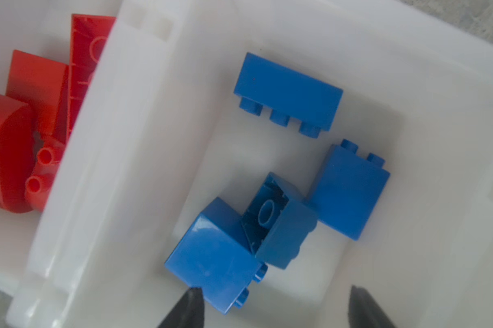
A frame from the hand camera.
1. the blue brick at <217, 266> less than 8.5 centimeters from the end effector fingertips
Yep.
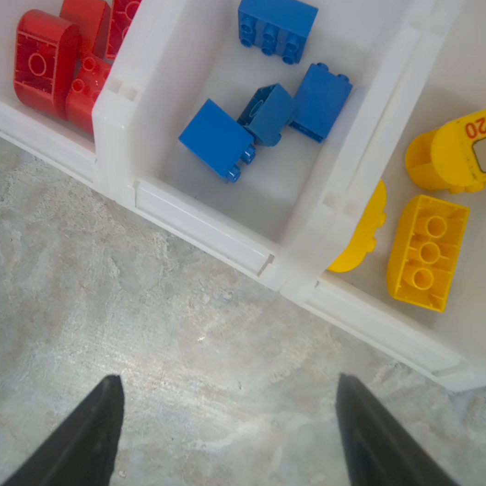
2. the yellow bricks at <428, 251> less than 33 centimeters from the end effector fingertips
Yep.
